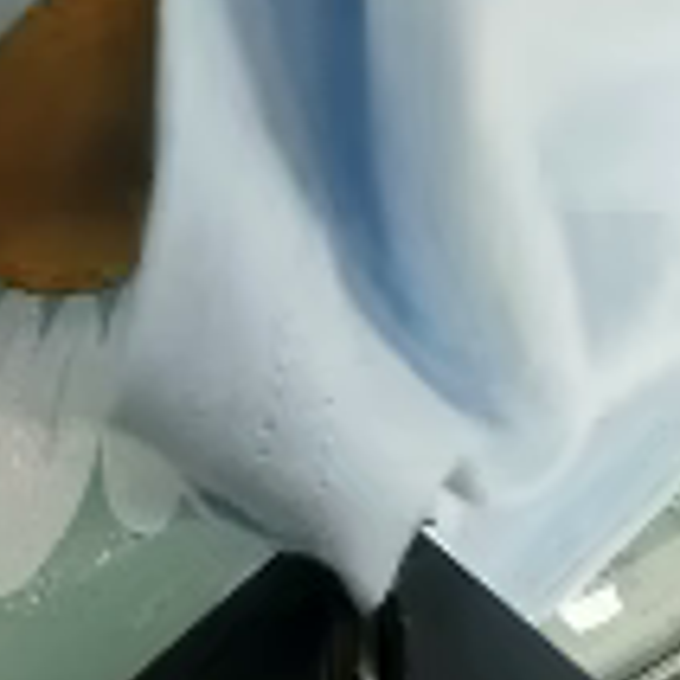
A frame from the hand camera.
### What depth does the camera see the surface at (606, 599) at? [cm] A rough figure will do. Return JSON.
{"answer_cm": 34}

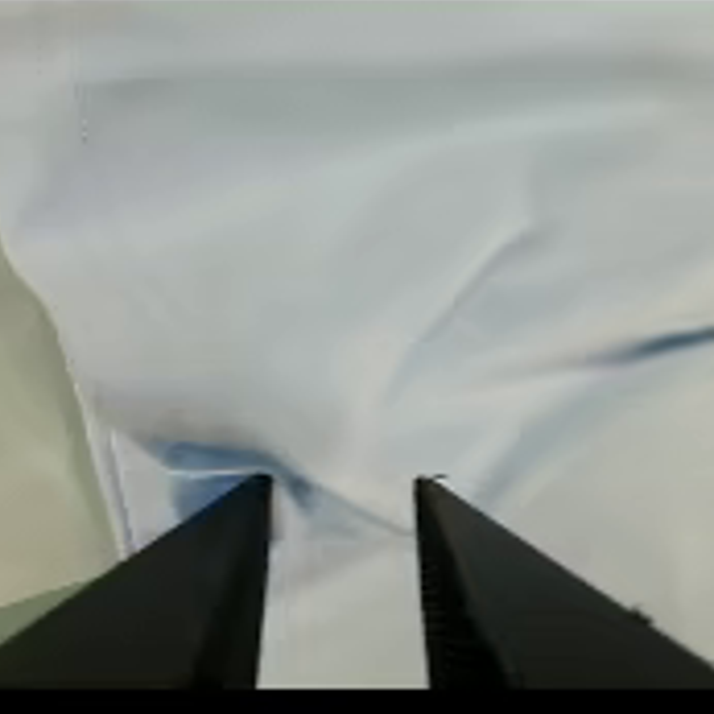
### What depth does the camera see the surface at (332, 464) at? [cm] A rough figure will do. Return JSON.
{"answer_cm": 25}

